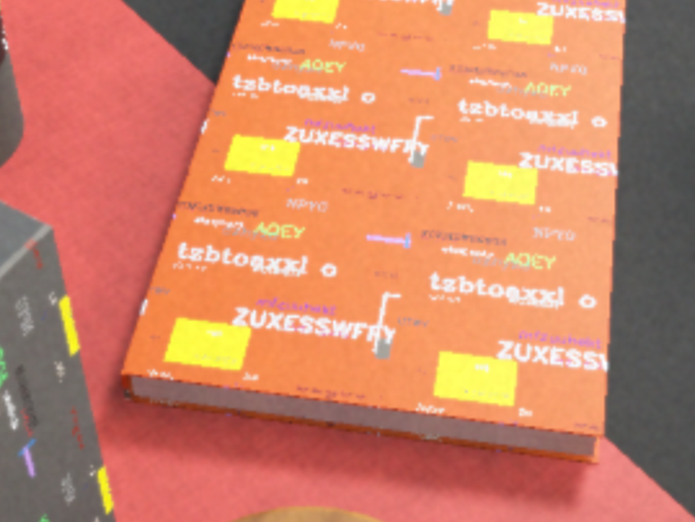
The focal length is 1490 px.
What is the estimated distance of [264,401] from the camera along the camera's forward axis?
0.467 m

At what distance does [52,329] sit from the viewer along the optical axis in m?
0.258

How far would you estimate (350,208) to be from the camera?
0.509 metres

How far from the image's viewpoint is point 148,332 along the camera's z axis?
1.557 feet

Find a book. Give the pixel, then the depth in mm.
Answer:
(399, 210), 508 mm

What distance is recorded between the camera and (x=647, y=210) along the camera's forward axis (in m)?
0.531
